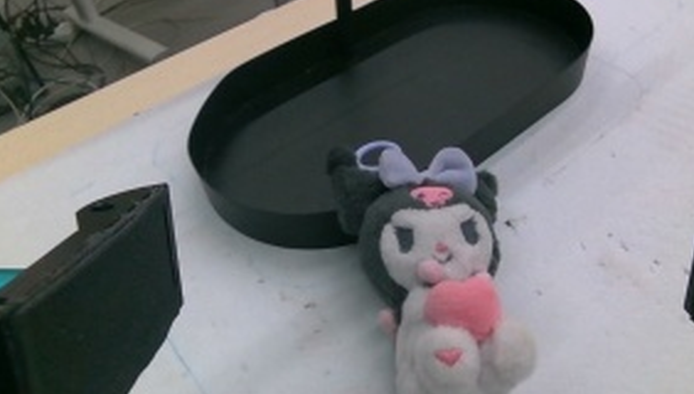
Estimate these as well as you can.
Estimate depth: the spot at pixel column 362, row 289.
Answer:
26.9 centimeters.
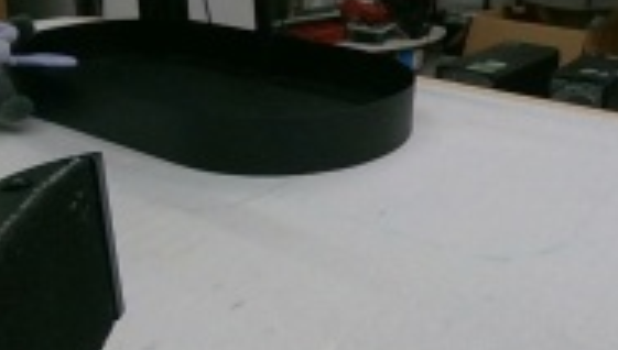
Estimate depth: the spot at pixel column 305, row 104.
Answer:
45.1 centimeters.
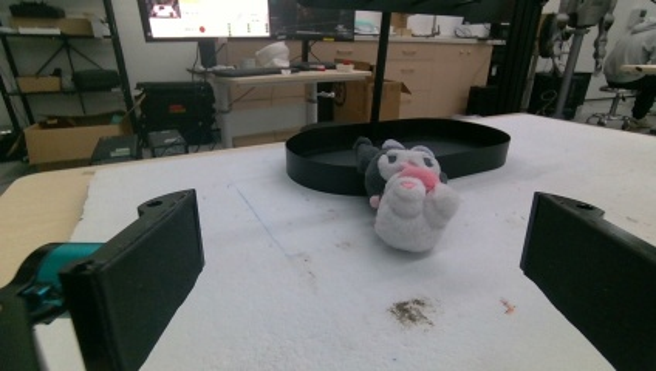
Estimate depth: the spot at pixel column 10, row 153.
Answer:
208.6 centimeters.
